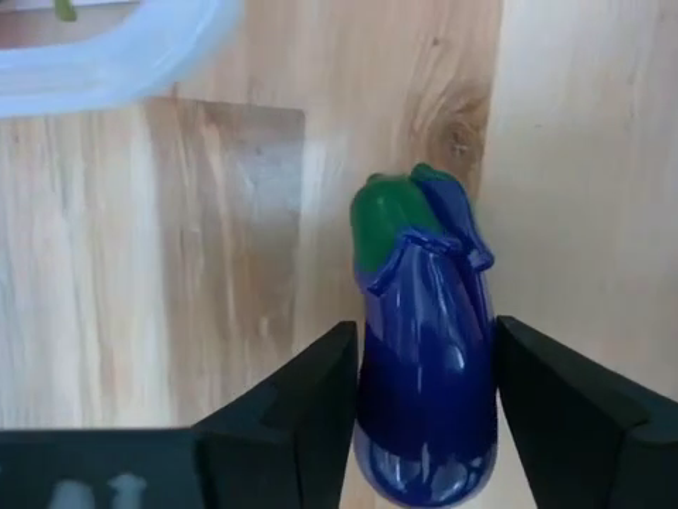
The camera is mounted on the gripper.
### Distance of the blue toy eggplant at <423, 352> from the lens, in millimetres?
Its depth is about 89 millimetres.

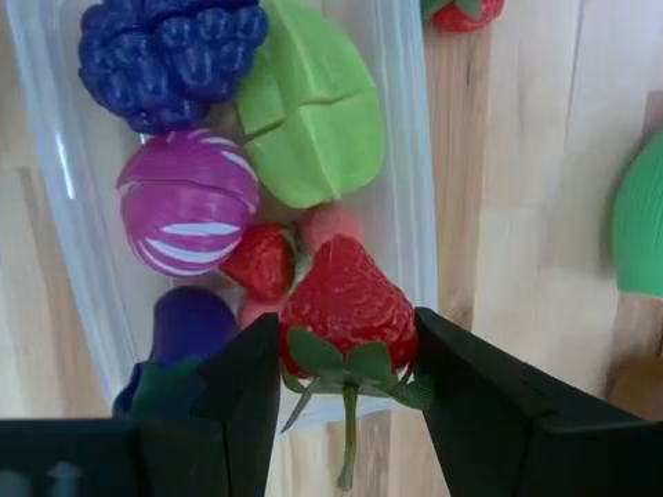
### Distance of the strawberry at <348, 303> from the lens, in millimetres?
Its depth is about 93 millimetres.

